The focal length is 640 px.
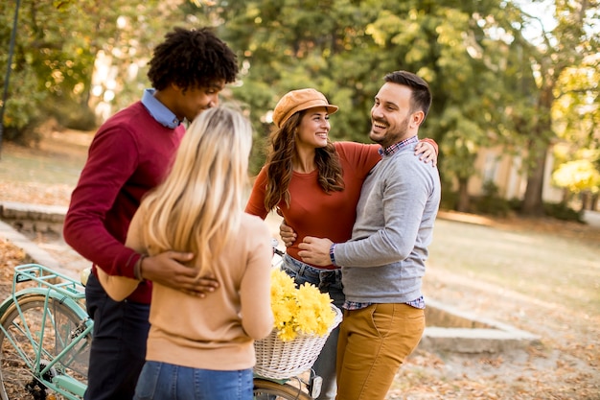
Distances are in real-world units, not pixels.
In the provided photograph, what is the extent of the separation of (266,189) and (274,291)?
94 cm

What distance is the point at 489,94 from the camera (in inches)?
896

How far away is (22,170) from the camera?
14969 millimetres

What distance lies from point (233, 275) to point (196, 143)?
463mm

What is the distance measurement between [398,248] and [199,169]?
1110 millimetres

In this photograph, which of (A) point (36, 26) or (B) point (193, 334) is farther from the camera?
(A) point (36, 26)

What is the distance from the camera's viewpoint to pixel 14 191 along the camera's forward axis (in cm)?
1136

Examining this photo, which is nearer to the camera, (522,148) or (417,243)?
(417,243)

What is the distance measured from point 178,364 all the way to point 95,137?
92cm

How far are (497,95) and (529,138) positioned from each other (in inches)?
104

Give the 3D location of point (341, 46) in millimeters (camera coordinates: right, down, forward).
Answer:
(1651, -6074, 25391)

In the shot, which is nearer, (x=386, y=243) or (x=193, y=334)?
(x=193, y=334)

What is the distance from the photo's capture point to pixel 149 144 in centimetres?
248

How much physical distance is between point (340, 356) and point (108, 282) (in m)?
1.31

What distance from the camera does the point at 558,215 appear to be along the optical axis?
104 ft

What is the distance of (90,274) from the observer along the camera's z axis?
2.77 m

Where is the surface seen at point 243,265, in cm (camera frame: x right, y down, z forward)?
(-19, 22, 215)

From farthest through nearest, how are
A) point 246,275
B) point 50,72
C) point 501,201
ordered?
1. point 501,201
2. point 50,72
3. point 246,275

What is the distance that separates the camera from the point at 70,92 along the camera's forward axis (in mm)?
26141

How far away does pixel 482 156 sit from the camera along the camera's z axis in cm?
3772

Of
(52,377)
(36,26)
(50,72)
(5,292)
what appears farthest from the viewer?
(50,72)

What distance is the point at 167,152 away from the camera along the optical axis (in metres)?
2.55

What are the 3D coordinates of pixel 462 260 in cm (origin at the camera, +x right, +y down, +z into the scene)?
(336, 125, 1325)
